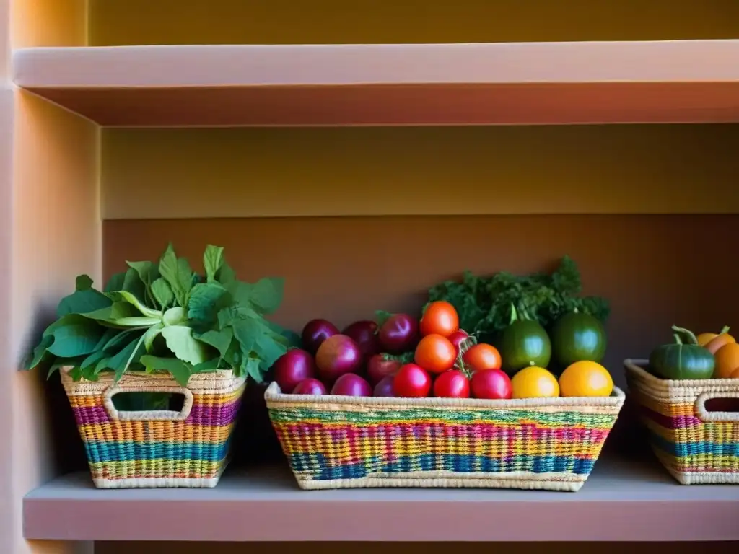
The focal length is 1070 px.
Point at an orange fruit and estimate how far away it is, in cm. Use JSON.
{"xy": [585, 379], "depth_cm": 138.6}
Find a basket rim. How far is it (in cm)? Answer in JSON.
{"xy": [444, 402], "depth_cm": 134.3}
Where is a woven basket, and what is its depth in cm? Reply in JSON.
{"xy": [442, 441], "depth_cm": 136.3}
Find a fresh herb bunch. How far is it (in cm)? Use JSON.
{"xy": [166, 321], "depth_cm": 137.1}
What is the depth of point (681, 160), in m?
1.66
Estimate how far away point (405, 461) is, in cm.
137.4
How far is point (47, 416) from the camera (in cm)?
144.4
